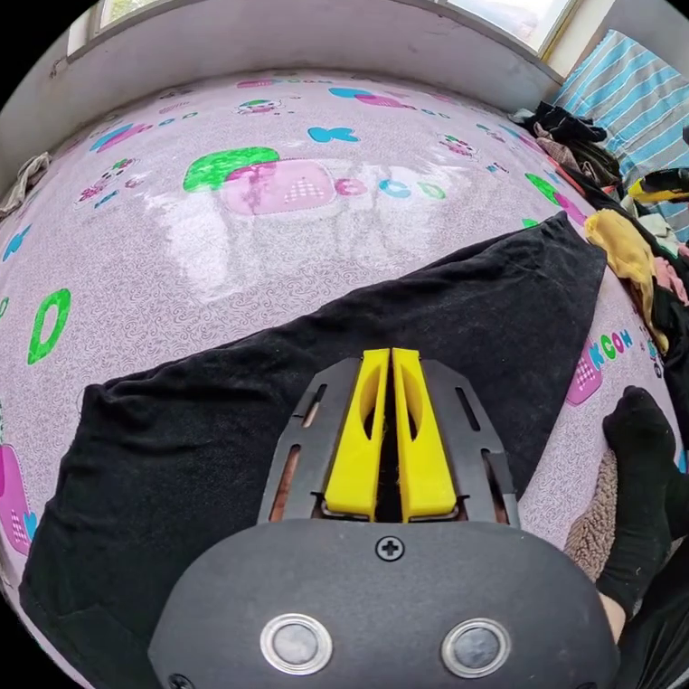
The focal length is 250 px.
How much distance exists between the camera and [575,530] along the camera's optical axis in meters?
0.130

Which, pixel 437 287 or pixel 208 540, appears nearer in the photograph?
pixel 208 540

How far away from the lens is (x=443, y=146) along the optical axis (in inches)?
15.98

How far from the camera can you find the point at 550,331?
8.47 inches

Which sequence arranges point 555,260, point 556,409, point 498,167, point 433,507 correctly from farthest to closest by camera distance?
1. point 498,167
2. point 555,260
3. point 556,409
4. point 433,507

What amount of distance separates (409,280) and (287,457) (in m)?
0.179

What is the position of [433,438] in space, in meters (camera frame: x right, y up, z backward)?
(0.028, -0.030, -0.074)

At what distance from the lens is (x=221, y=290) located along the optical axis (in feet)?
0.664

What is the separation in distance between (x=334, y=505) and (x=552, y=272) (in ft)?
1.202

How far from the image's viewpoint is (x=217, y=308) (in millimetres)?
195

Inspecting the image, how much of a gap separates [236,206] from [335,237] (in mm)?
121

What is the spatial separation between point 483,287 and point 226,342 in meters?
0.237

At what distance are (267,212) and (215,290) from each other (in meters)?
0.107

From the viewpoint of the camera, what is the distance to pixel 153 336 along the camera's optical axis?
17.9 cm

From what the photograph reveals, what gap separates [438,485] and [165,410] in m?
0.175

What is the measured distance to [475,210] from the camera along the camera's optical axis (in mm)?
306

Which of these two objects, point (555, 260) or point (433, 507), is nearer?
point (433, 507)

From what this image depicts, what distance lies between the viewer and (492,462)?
6.3 cm

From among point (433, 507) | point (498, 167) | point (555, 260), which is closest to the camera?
point (433, 507)

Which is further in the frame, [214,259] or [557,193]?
[557,193]

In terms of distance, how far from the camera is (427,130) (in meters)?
0.437

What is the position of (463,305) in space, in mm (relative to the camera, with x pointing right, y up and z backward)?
(106, 37, -211)

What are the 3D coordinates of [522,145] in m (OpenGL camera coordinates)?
(0.603, 0.738, -0.601)
